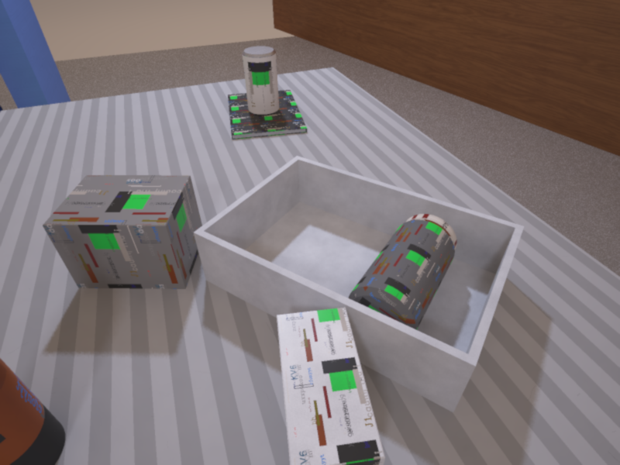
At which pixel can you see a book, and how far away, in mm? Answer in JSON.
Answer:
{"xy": [266, 124], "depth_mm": 785}

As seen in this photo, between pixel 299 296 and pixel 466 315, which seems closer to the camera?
pixel 299 296

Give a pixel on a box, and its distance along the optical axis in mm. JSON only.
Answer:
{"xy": [128, 232], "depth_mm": 403}

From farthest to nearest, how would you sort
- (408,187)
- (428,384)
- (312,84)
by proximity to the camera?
1. (312,84)
2. (408,187)
3. (428,384)

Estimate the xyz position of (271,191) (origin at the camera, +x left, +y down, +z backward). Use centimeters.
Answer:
(5.1, -5.4, -51.2)

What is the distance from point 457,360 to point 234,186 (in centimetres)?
43.8

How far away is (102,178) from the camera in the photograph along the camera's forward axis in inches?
18.39

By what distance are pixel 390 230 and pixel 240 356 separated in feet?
0.839

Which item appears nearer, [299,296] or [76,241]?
[299,296]

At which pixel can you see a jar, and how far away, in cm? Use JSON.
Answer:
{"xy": [408, 270], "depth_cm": 37.7}

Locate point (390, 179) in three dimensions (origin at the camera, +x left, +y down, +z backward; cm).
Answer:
(-13.2, -8.7, -64.0)

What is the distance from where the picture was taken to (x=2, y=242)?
526mm

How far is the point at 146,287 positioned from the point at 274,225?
18.3 centimetres

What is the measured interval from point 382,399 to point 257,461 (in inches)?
4.72

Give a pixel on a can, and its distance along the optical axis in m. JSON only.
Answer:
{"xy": [261, 80], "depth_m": 0.766}

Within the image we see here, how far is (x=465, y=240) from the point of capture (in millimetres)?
467

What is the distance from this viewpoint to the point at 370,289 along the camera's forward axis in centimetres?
36.3

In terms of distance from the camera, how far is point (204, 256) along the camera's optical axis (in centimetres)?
43.7

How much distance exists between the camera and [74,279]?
1.480ft

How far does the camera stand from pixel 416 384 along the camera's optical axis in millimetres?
350

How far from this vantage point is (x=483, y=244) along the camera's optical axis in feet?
1.497
